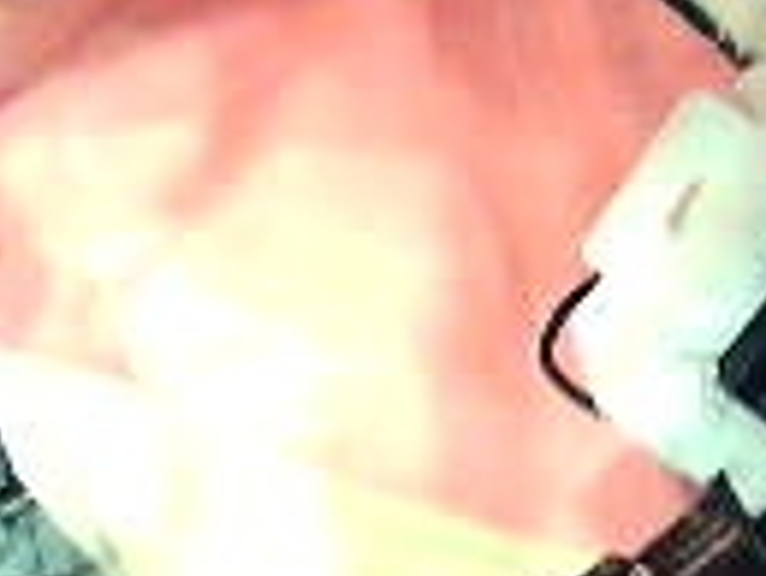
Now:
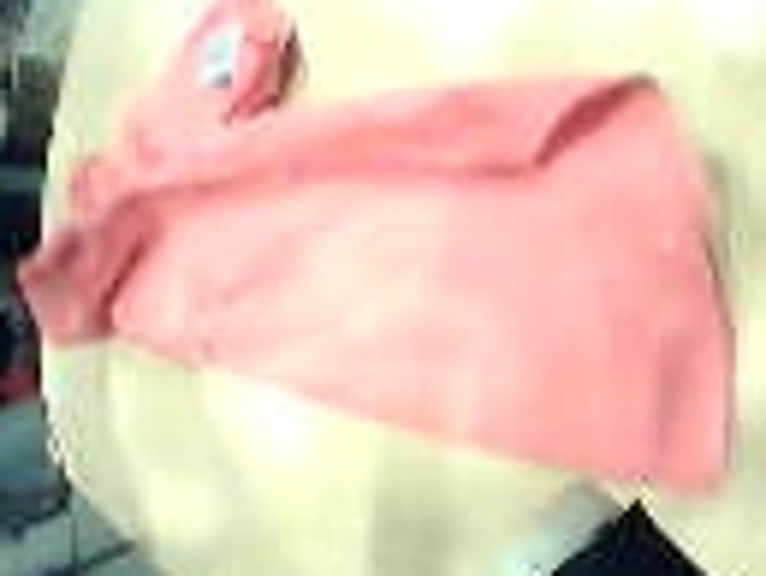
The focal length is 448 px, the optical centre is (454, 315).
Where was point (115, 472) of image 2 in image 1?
[74, 487]
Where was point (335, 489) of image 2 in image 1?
out of view
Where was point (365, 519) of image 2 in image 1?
out of view
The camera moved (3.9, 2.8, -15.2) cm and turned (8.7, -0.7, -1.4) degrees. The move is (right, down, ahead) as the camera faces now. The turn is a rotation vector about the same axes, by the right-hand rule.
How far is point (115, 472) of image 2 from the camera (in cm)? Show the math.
Same point in image 1: (74, 487)
Lens distortion: too large to triangulate
Depth by eye ≈ 47.6 cm
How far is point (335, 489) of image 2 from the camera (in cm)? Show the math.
Same point in image 1: out of view, so can't triangulate
Depth by eye ≈ 32.5 cm
